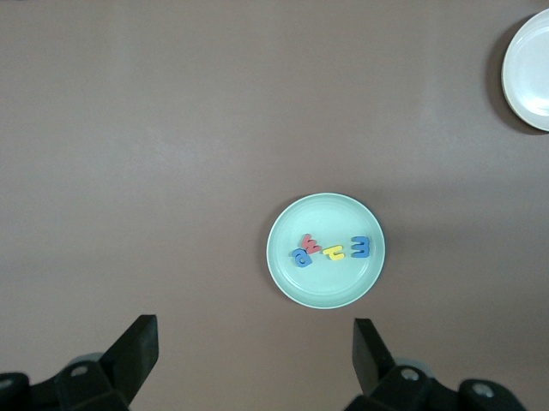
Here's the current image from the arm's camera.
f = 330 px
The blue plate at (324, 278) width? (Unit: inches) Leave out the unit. 7.8
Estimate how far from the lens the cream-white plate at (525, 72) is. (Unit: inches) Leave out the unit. 21.7
